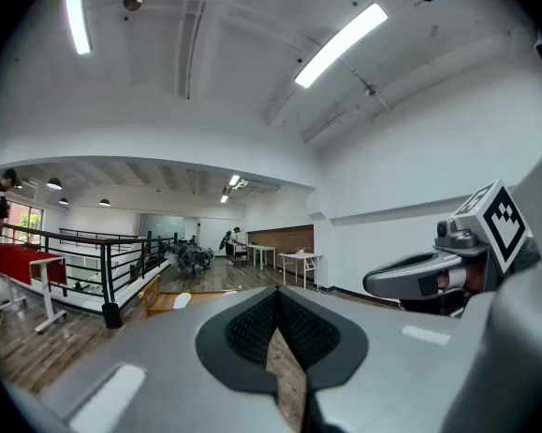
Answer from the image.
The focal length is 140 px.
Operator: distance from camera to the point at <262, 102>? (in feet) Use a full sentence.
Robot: Seen from the camera, the point at <262, 102> lies at a depth of 6.9 feet.
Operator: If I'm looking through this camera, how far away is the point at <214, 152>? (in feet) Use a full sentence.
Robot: The distance between the lens and the point at <214, 152> is 6.4 feet.
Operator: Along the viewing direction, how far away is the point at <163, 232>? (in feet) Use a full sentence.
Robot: The range from the camera to the point at <163, 232> is 19.1 feet.
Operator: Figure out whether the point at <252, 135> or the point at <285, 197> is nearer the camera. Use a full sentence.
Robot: Measured from the camera, the closer of the point at <285, 197> and the point at <252, 135> is the point at <252, 135>.
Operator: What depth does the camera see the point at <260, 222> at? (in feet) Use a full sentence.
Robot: The camera is separated from the point at <260, 222> by 19.0 feet.
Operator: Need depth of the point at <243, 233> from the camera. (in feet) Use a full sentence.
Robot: By my estimate, the point at <243, 233> is 22.2 feet from the camera.
